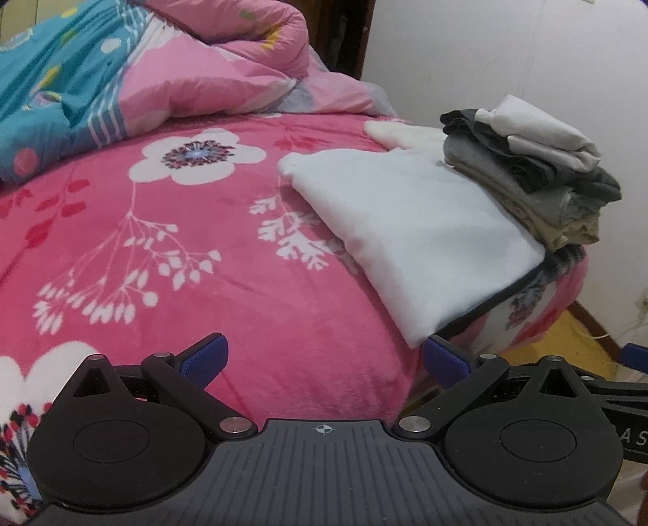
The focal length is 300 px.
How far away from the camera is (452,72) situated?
4.297 ft

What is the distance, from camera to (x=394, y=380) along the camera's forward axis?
0.767 feet

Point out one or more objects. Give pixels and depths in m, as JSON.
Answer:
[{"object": "bed", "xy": [170, 243], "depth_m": 0.289}, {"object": "folded white garment", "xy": [409, 231], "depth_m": 0.264}]

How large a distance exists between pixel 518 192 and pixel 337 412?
321 millimetres

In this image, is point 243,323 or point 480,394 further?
point 243,323

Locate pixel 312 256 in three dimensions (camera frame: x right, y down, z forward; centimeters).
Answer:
(-1.3, -0.7, 30.0)

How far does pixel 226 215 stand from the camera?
13.31 inches

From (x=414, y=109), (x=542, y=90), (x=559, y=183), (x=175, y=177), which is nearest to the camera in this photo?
(x=559, y=183)

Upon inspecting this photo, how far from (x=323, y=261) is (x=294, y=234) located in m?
0.050

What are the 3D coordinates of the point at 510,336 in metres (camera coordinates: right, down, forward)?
(0.284, 0.112, 0.390)

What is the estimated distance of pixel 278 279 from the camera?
271 millimetres

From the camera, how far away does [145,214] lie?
327 mm

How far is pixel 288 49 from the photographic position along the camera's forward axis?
27.45 inches

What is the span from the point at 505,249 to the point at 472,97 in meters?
1.421

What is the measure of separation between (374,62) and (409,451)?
2.302m

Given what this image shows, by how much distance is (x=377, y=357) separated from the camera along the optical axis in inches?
9.25

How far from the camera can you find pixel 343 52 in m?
2.043

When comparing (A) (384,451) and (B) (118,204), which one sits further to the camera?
(B) (118,204)
